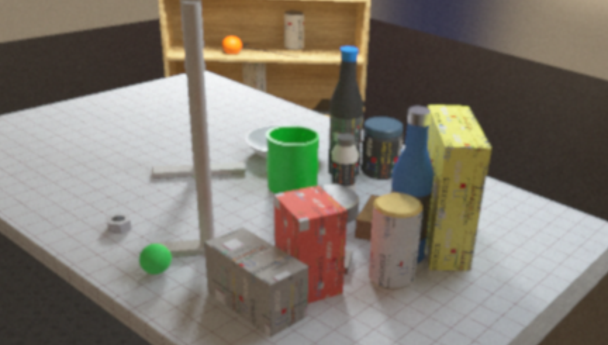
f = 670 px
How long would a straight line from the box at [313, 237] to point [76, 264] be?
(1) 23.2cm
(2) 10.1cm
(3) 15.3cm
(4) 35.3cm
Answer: (4)
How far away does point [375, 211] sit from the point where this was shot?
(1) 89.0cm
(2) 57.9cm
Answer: (1)
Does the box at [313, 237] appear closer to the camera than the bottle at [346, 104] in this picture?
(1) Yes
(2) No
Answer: (1)
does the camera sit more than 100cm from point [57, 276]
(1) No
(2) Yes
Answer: (2)
